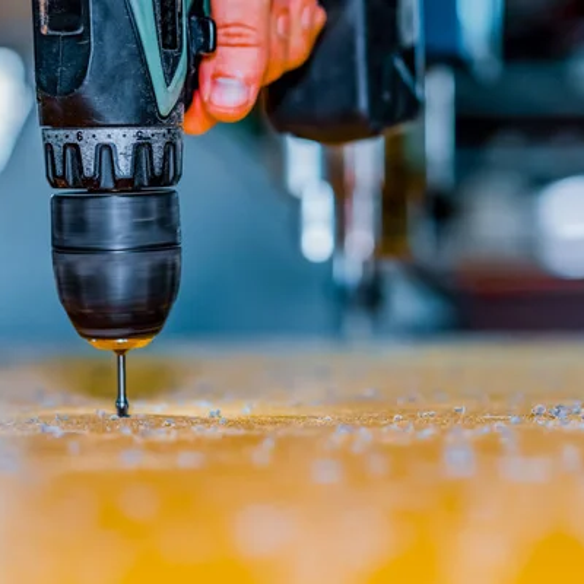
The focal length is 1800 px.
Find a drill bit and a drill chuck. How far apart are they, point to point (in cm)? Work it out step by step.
Drill bit: pixel (121, 384), depth ≈ 65.2 cm
Drill chuck: pixel (117, 262), depth ≈ 59.3 cm
Offset across the image ≈ 4.4 cm
Depth offset = 65.2 − 59.3 = 5.9 cm
Distance = √(offset across the image² + depth offset²) = √(4.4² + 5.9²) = 7.4 cm
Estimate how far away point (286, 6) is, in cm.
65.5
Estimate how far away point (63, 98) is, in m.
0.585
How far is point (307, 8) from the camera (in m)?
0.669
